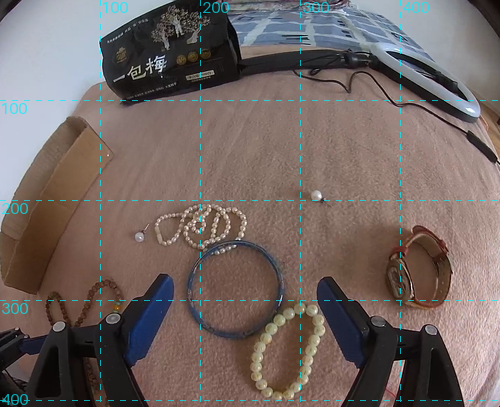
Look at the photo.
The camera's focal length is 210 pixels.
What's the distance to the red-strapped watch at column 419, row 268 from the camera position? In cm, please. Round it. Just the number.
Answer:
12
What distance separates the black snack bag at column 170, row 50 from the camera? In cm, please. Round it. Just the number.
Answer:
24
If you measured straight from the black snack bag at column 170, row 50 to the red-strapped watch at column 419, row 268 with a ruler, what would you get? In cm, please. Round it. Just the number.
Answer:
40
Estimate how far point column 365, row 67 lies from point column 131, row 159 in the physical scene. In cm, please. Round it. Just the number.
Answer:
39
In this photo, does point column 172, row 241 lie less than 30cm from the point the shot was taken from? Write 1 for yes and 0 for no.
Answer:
1
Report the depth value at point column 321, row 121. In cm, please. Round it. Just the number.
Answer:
21
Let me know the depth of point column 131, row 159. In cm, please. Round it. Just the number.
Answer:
23
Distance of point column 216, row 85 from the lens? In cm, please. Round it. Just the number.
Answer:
28
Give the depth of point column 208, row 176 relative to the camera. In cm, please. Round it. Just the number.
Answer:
19
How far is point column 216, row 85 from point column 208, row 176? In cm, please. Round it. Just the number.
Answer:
18
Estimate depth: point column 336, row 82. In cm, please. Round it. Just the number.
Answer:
23
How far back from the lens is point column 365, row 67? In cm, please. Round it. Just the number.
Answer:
26
